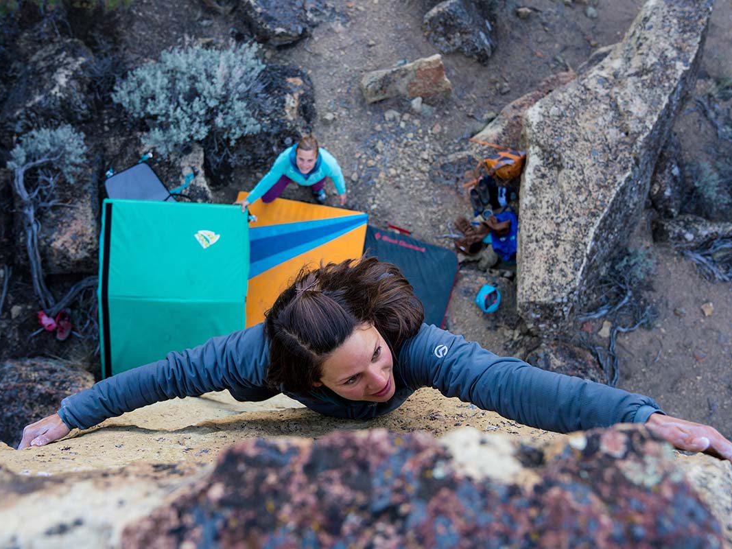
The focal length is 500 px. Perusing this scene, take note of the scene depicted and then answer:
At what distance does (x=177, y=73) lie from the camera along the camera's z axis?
482cm

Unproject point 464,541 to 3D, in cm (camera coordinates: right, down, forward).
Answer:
(17, 45, 86)

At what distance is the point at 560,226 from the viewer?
13.2 feet

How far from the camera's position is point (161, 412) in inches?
111

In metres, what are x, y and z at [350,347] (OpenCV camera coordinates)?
(-0.05, 0.26, 1.79)

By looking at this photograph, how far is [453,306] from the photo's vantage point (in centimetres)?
478

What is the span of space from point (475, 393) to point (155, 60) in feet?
16.1

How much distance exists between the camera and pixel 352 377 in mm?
1854

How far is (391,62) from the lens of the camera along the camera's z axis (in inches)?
222

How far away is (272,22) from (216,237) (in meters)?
2.69

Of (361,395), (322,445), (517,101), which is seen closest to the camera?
(322,445)

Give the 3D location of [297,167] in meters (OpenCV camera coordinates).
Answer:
(-0.61, -0.95, 4.49)

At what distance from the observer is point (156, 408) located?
2.89 m

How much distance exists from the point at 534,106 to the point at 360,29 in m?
2.47

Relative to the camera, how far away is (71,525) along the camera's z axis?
0.97 m

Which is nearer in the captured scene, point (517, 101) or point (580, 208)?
point (580, 208)

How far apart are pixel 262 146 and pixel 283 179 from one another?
0.47 meters

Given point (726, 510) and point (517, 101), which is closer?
point (726, 510)

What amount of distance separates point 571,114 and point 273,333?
3408 millimetres

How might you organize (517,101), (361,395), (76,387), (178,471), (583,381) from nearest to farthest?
(178,471) < (583,381) < (361,395) < (76,387) < (517,101)

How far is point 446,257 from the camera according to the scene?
4.91 m

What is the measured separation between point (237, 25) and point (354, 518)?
563 cm

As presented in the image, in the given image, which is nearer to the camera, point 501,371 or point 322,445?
point 322,445
